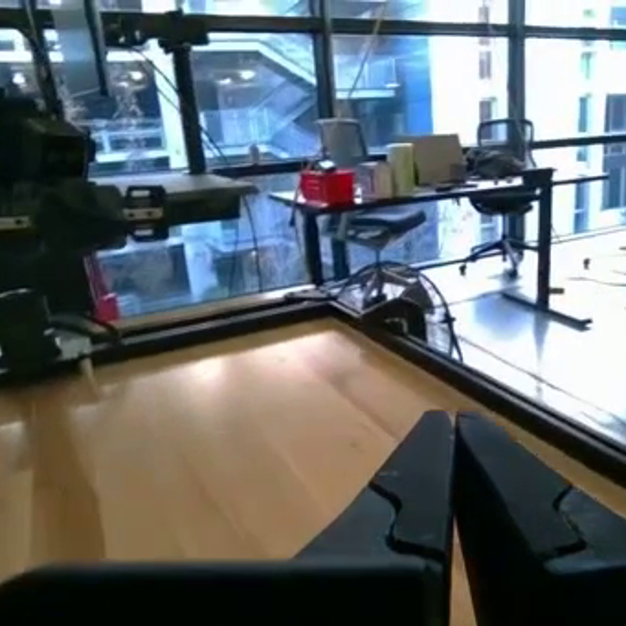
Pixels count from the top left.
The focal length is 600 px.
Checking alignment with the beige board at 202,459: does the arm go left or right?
left
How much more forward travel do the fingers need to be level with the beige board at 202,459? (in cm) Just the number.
32.1
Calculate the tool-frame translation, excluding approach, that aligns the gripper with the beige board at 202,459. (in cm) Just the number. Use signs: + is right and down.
-17.0, 20.9
